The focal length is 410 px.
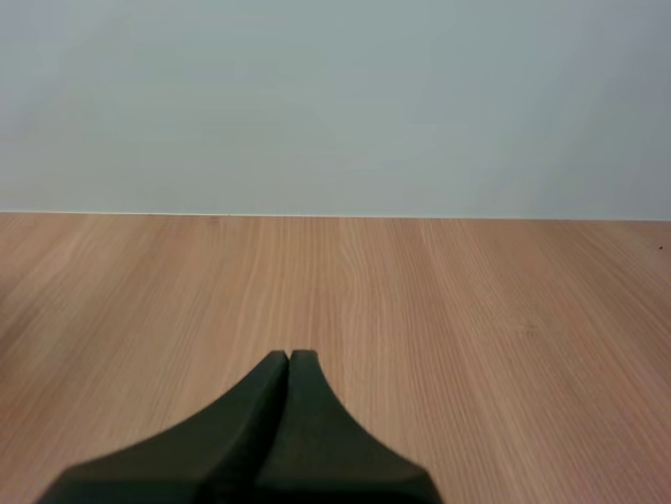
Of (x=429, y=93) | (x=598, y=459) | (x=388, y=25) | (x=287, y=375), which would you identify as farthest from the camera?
(x=429, y=93)

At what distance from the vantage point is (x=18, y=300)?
319 millimetres

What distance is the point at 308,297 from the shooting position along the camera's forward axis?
33.3cm

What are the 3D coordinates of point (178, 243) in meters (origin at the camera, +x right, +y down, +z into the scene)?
(-0.153, -0.013, 0.390)

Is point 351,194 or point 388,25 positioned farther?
point 351,194

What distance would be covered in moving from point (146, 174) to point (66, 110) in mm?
84

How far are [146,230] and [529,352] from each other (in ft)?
1.19

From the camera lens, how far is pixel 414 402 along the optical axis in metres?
0.25

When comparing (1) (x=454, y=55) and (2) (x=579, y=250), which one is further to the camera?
(2) (x=579, y=250)

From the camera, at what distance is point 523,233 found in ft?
1.37

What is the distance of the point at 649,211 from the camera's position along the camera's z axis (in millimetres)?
442

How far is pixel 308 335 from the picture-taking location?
0.30 metres

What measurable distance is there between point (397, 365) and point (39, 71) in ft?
1.26

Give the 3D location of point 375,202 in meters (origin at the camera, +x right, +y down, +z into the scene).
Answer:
(0.040, -0.057, 0.428)

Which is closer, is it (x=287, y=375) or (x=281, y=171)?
(x=287, y=375)

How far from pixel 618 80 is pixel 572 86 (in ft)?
0.13

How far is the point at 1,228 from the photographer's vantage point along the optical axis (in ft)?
1.32

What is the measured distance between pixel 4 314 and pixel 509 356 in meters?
0.38

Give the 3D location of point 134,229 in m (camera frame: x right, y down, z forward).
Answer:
(-0.206, -0.027, 0.409)

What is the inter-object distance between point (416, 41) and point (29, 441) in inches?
15.27

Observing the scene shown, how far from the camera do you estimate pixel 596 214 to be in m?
0.44

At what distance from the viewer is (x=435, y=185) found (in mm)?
418

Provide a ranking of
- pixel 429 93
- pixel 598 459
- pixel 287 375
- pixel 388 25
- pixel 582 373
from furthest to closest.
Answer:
pixel 429 93
pixel 388 25
pixel 582 373
pixel 598 459
pixel 287 375
